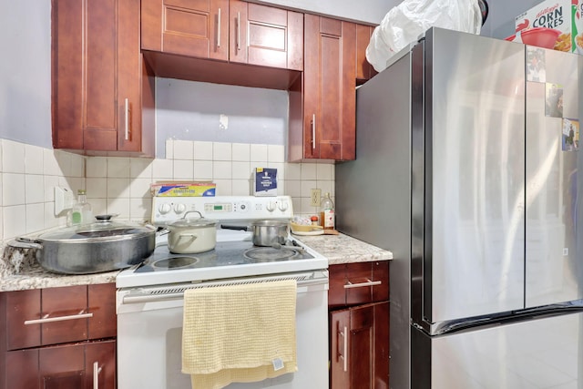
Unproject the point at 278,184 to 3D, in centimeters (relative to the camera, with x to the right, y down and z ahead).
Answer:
(-9, -7, 183)

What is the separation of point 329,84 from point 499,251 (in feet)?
3.89

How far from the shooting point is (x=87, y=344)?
0.91 meters

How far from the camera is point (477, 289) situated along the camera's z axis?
1.04 metres

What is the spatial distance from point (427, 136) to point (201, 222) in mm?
1058

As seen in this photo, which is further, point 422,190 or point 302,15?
point 302,15

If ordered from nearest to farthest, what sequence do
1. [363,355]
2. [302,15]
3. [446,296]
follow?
[446,296]
[363,355]
[302,15]

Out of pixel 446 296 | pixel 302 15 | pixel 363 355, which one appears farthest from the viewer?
pixel 302 15

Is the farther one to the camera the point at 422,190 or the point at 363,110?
the point at 363,110

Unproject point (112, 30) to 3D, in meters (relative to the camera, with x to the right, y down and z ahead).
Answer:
(-0.86, -0.79, 1.25)

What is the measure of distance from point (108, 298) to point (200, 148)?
1.02m

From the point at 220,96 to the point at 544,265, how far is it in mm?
1955

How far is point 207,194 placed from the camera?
158 cm

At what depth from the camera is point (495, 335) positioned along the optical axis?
106 cm

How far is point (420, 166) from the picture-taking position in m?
1.07

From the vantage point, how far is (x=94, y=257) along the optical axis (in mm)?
926

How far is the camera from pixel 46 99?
118 centimetres

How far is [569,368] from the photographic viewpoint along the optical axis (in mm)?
1198

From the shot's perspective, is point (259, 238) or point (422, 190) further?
point (259, 238)

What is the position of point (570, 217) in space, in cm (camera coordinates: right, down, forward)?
(128, 10, 119)

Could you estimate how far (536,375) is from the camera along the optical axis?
113cm

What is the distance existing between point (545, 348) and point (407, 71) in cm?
136

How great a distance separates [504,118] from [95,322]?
1.76m
